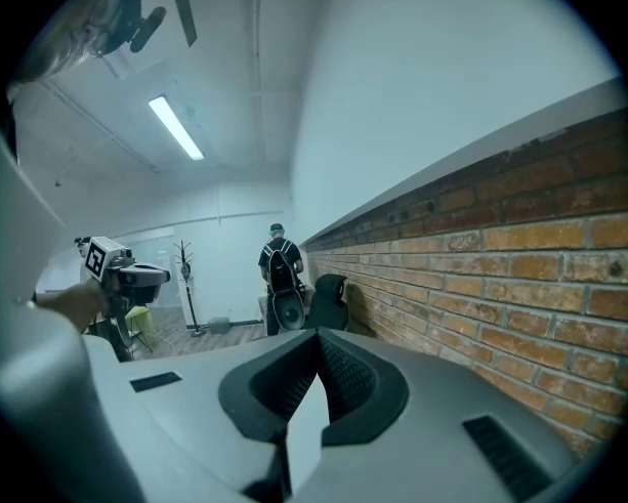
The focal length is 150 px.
<question>From where the camera stands, is the surface at (443, 326) or the surface at (247, 334) closer?</question>
<answer>the surface at (443, 326)</answer>
<question>Checking: how far is the surface at (217, 267) from my camera right now, in m? A rough figure will do.</question>
<answer>2.6 m</answer>
<question>What's the range from the camera to the surface at (247, 243), in m? A rough figure will do.</question>
<answer>2.7 m</answer>
<question>How far off is the surface at (424, 162) from the surface at (247, 243), in m? A rough figure will do.</question>
<answer>2.9 m</answer>
